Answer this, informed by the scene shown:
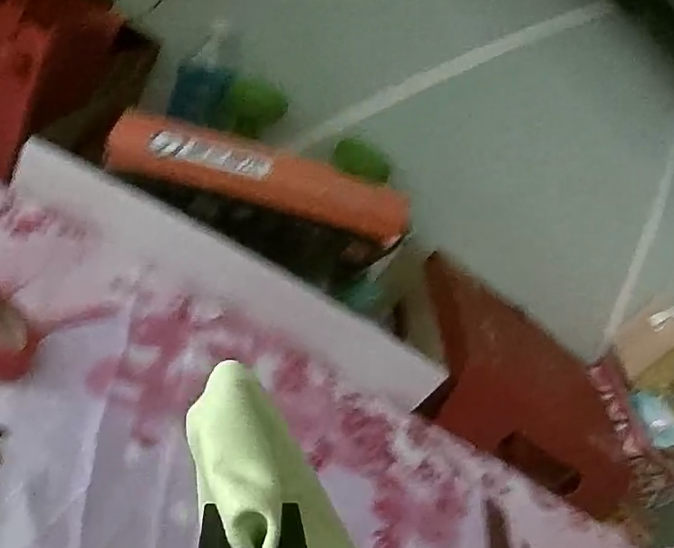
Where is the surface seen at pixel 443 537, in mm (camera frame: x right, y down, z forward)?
(83, 185, 366)

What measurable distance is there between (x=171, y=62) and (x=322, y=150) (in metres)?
0.219

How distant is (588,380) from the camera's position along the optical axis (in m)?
0.774

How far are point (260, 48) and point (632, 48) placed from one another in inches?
19.02

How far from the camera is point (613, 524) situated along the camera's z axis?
26.16 inches

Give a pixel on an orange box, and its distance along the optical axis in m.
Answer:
(255,181), 0.406 m

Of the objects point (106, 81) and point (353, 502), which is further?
point (106, 81)

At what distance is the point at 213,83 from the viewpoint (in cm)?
60.7

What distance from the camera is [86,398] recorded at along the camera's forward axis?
27.4cm

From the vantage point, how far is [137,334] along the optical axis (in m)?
0.337

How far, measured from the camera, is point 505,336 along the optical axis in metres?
0.654

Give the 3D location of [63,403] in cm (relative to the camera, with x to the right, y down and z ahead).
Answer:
(-14.3, 6.5, 26.1)

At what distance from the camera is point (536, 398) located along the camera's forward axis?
1.869 feet

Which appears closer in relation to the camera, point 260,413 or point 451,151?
point 260,413

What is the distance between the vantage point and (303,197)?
0.412m

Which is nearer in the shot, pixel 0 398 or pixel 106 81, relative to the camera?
pixel 0 398

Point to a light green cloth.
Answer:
(242, 444)

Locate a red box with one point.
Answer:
(527, 389)

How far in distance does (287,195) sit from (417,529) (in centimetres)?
25.7

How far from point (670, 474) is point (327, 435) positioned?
0.628 m

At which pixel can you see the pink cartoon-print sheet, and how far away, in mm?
(65, 480), 227 mm
